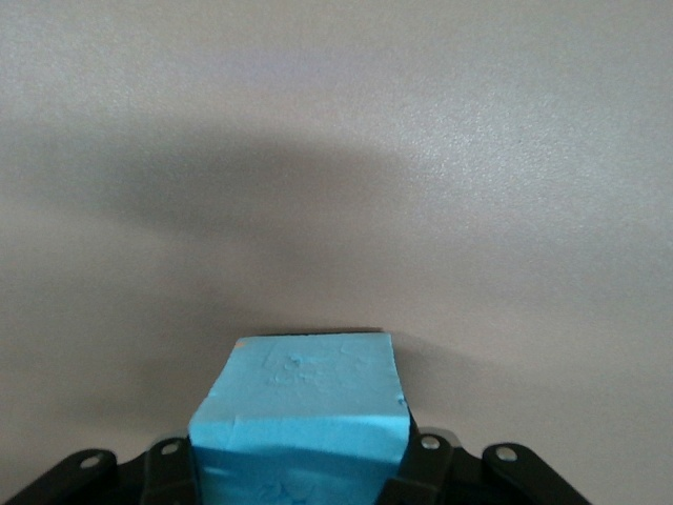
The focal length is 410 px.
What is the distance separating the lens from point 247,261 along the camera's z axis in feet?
0.538

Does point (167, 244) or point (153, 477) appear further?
point (167, 244)

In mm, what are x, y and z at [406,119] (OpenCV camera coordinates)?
(25, -50, 149)

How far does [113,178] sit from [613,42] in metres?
0.191

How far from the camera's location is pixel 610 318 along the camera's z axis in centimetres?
16.2

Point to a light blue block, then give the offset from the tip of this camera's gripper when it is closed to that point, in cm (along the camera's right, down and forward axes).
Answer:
(305,405), offset (0.2, -1.8, -5.2)

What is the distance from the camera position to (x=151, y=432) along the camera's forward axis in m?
0.184

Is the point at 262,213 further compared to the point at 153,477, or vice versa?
the point at 262,213

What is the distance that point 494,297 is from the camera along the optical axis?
0.163 metres

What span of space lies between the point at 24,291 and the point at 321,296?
4.98 inches

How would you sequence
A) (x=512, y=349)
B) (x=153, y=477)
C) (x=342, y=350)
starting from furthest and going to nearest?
(x=512, y=349), (x=342, y=350), (x=153, y=477)

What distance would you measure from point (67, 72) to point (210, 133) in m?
0.058

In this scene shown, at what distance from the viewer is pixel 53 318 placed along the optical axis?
0.173m

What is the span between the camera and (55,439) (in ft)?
0.613

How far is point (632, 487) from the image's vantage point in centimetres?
17.9

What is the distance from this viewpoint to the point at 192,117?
153 millimetres

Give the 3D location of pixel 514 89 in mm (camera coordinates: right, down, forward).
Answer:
(63, -59, 145)

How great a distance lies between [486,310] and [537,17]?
0.356 feet
